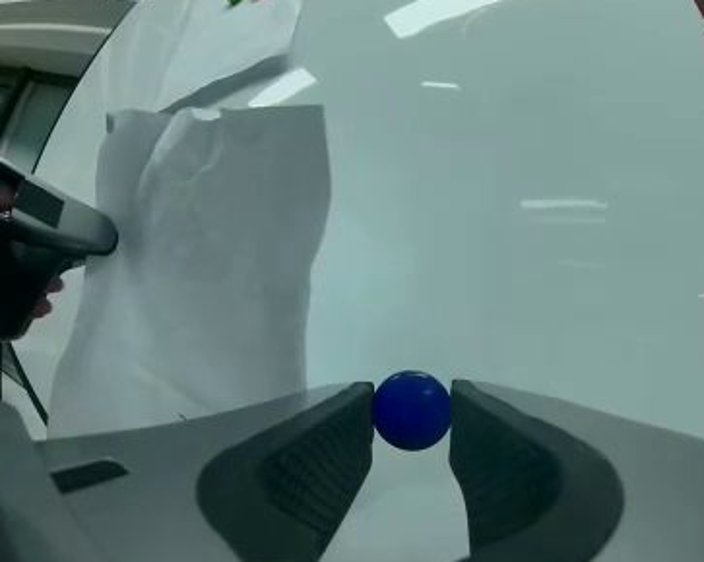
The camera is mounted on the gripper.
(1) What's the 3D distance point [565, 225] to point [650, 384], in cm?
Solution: Roughly 11.1 centimetres.
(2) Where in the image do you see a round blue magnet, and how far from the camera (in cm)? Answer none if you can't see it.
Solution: [412, 409], 10.3 centimetres
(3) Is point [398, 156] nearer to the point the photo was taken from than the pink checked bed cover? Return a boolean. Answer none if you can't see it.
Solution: none
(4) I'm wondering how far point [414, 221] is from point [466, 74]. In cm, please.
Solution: Roughly 12.8 centimetres.
